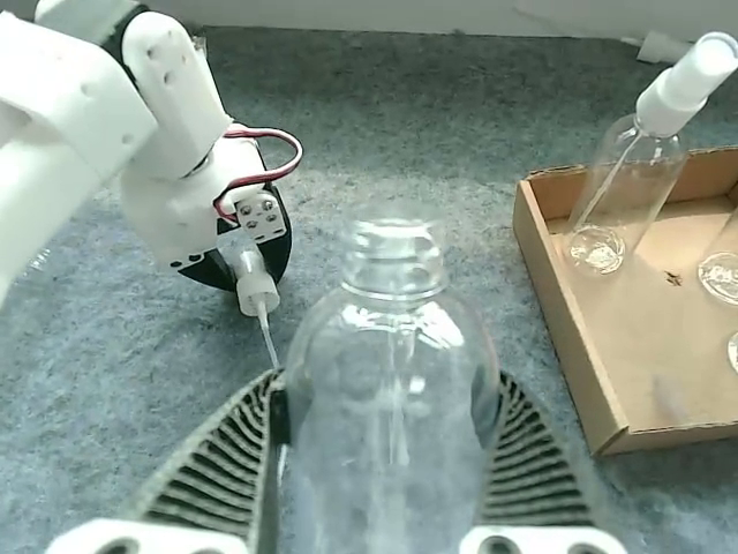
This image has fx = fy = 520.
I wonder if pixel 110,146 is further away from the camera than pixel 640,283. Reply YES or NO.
NO
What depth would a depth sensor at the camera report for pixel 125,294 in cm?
32.3 centimetres
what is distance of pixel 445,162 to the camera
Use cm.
37.1 centimetres
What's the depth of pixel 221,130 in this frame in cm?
22.2 centimetres
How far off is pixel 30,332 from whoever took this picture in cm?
31.2 centimetres
